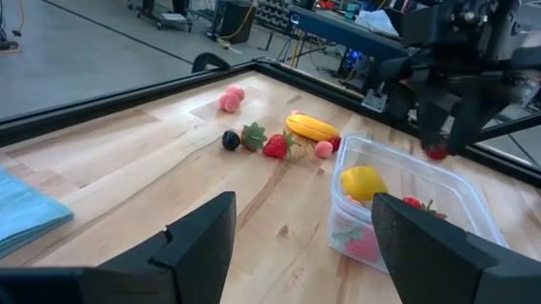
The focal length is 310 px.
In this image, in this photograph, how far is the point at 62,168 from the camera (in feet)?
1.054

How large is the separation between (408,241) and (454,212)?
1.247ft

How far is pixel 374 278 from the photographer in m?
0.303

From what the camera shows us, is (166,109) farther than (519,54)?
Yes

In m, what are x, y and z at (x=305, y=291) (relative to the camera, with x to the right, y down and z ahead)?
(0.031, 0.123, 0.270)

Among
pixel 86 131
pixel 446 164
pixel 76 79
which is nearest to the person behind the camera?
pixel 86 131

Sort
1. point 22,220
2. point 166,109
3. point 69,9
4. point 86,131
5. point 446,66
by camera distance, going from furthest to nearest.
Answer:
point 69,9 > point 166,109 > point 86,131 > point 446,66 > point 22,220

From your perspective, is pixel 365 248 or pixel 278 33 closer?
pixel 365 248

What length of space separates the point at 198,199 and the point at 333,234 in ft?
0.486

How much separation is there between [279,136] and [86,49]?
2.748m

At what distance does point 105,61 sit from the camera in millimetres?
2464

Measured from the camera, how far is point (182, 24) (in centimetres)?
369.4

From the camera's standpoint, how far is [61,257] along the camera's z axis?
237 millimetres

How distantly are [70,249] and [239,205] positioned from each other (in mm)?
160

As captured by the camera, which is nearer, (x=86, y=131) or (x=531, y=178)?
(x=86, y=131)

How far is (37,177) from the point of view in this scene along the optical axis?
0.302 metres

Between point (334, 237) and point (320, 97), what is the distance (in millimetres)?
540

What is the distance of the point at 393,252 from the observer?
89 mm

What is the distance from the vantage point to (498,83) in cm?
27.6

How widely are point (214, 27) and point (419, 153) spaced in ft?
11.365

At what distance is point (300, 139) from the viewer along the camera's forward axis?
539 millimetres

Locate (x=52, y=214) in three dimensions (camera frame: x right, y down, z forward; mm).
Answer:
(-181, 52, 258)

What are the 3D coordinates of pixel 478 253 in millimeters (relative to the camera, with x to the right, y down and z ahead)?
(43, 21, 62)
